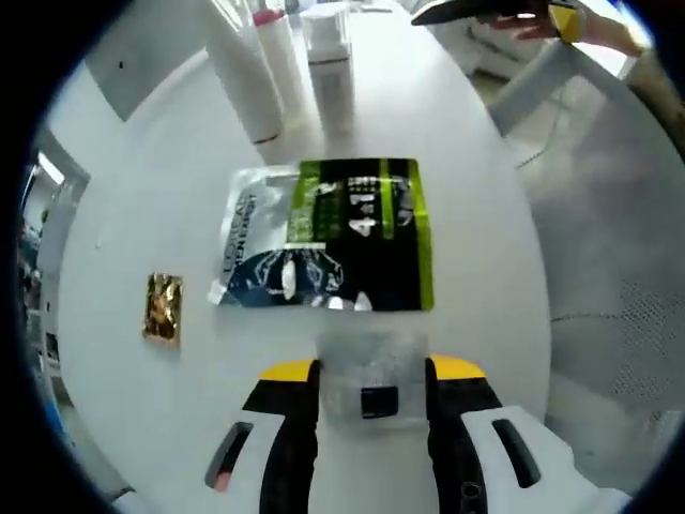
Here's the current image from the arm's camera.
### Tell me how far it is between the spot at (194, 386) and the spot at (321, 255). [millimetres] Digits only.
148

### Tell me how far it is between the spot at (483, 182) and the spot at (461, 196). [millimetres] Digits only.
29

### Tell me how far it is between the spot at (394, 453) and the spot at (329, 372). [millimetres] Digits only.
72

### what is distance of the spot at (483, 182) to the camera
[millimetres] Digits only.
163

